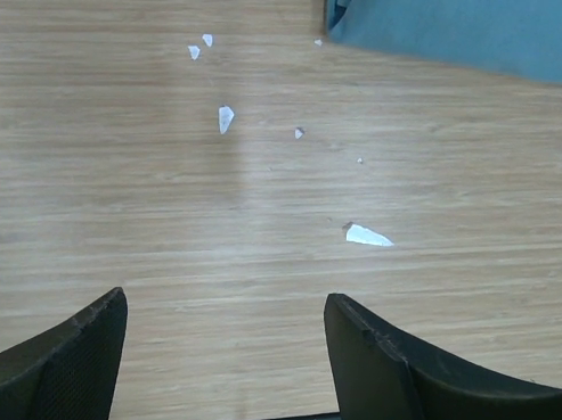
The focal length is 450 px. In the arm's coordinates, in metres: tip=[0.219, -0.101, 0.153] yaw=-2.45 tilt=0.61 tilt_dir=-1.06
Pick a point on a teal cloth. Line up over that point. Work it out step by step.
Teal cloth: pixel (530, 24)
Where the gripper would land: (202, 212)
Offset right in the picture ≈ 0.207 m
Offset up in the picture ≈ 0.117 m
Picture right, in the arm's axes = (cos(yaw), sin(yaw)) = (cos(-2.45), sin(-2.45)) = (-0.770, -0.638)
Picture up, in the arm's axes = (-sin(yaw), cos(yaw)) = (0.638, -0.770)
Move = offset right · picture right + offset up · picture up = 0.207 · (-0.770, -0.638) + 0.117 · (0.638, -0.770) = (-0.085, -0.222) m
Target = tip + move = (0.219, -0.101) + (-0.085, -0.222) = (0.134, -0.323) m
Length of the move = √((-0.085)² + (-0.222)²) = 0.238 m
Lined up to begin with (within 0.02 m)? 0.238 ≥ 0.02, so no
